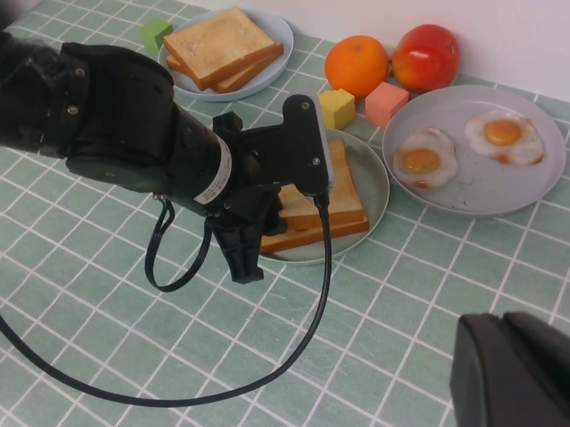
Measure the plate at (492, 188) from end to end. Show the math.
Actual size: about 18.6 cm
Endpoints: (384, 133), (564, 168)
Size in the image = sqrt((564 - 384)^2 + (168 - 133)^2) = 183 px
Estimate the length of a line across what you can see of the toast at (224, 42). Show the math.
Actual size: about 11.7 cm
Endpoints: (181, 65), (256, 25)
Size in the image = sqrt((256 - 181)^2 + (65 - 25)^2) = 85 px
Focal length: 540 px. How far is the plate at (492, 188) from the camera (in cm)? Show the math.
Depth = focal length * actual size / size in the image = 540 * 18.6 / 183 = 54.9 cm
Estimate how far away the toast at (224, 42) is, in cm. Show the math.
Depth = focal length * actual size / size in the image = 540 * 11.7 / 85 = 74.3 cm
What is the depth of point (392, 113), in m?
0.621
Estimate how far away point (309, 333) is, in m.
0.483
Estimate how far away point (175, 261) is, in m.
0.586
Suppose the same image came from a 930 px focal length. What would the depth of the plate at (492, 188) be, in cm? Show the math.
Depth = focal length * actual size / size in the image = 930 * 18.6 / 183 = 94.5 cm
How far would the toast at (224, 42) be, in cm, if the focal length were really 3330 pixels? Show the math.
Depth = focal length * actual size / size in the image = 3330 * 11.7 / 85 = 458.4 cm
